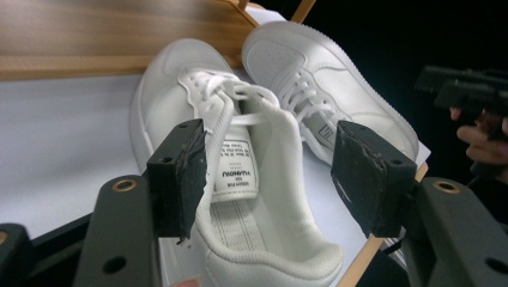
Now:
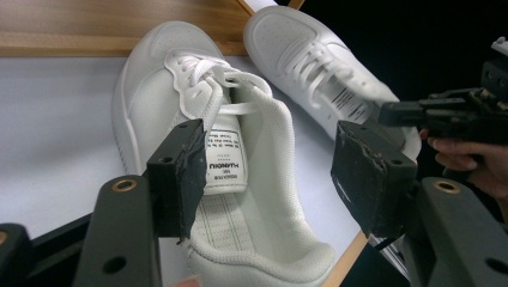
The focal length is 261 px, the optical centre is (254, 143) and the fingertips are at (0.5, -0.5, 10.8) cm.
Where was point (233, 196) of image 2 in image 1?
[245, 203]
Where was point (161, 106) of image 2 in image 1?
[177, 120]
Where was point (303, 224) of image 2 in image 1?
[313, 227]
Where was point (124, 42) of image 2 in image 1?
[138, 60]
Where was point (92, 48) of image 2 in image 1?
[110, 67]
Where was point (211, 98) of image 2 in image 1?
[223, 111]
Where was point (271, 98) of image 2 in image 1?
[278, 108]
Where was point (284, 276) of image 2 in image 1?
[296, 273]
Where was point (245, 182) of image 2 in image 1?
[256, 189]
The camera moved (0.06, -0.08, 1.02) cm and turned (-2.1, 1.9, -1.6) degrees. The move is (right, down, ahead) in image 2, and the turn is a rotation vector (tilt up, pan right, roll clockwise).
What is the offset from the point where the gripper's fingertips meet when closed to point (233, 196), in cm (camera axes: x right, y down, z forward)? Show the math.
In image 1: (245, 203)
Lens distortion: small
Corrected for the turn = (245, 203) rotated by (2.1, -1.9, 1.6) degrees = (235, 193)
Shift in y = 193 − 196 = -3 px, too small to triangulate
Estimated depth ≈ 19.5 cm
Right of the camera = (x − centre x) × depth / focal length = (233 − 254) × 19.5 / 261 = -1.6 cm
Down from the camera = (y − centre y) × depth / focal length = (196 − 143) × 19.5 / 261 = 4.0 cm
From the fingertips = (right, down, depth) − fingertips = (-1.6, 4.0, 19.5) − (0.5, -0.5, 10.8) = (-2.1, 4.5, 8.7) cm
Between the fingers? no
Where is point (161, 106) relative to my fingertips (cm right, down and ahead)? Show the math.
In image 1: (177, 120)
Lens distortion: small
Corrected for the turn = (177, 120) rotated by (2.1, -1.9, 1.6) degrees = (168, 108)
Shift in x = 168 − 161 = 7 px, too small to triangulate
Estimated depth ≈ 17.8 cm
Right of the camera = (x − centre x) × depth / focal length = (161 − 254) × 17.8 / 261 = -6.3 cm
Down from the camera = (y − centre y) × depth / focal length = (106 − 143) × 17.8 / 261 = -2.5 cm
From the fingertips = (right, down, depth) − fingertips = (-6.3, -2.5, 17.8) − (0.5, -0.5, 10.8) = (-6.8, -2.0, 7.0) cm
Between the fingers? no
